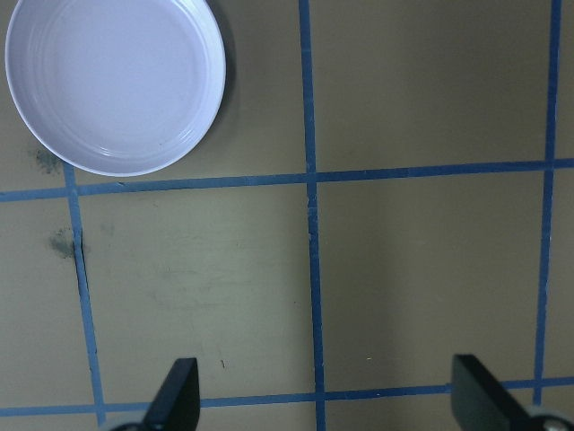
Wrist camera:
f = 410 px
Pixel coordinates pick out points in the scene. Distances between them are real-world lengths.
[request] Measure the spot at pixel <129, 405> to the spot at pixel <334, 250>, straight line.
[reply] 281 mm.
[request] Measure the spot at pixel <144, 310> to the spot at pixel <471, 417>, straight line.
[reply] 375 mm.
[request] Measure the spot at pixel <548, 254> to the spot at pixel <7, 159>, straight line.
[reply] 560 mm.
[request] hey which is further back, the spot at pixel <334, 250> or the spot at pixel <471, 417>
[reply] The spot at pixel <334, 250>.
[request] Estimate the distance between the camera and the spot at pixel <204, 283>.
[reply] 433 mm.
